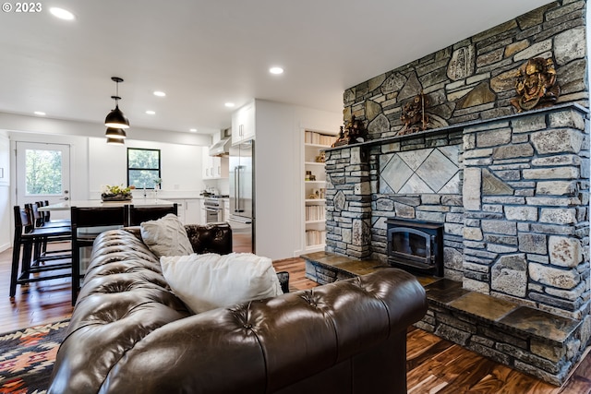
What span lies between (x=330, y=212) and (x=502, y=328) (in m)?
2.32

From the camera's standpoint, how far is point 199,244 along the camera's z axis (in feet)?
9.37

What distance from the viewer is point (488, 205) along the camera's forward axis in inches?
90.7

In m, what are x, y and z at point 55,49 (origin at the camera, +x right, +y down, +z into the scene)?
(-2.35, -1.45, 2.82)

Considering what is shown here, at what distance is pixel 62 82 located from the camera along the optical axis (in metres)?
3.67

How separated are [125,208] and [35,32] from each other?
1.70 m

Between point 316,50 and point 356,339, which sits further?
point 316,50

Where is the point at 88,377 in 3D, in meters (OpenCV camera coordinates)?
(-0.42, 0.37, 0.58)

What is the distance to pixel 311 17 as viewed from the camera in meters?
2.33

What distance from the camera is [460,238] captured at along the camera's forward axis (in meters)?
2.68

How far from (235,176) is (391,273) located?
3.98m

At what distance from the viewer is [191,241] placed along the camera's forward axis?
2.81 m

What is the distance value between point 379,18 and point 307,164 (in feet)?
9.41

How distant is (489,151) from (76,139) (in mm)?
7786

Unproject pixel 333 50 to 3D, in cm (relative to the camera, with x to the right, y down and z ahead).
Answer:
(38, -147, 288)

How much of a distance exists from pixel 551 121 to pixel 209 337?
2485 millimetres

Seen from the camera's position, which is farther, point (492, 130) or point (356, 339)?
point (492, 130)

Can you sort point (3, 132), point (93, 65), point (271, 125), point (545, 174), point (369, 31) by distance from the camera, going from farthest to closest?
1. point (3, 132)
2. point (271, 125)
3. point (93, 65)
4. point (369, 31)
5. point (545, 174)

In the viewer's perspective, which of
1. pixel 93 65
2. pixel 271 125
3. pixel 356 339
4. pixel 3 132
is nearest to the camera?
pixel 356 339

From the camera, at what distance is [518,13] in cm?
231

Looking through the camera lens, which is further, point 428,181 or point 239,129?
point 239,129

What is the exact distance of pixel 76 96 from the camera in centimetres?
420

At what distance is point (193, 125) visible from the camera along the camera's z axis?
619 centimetres
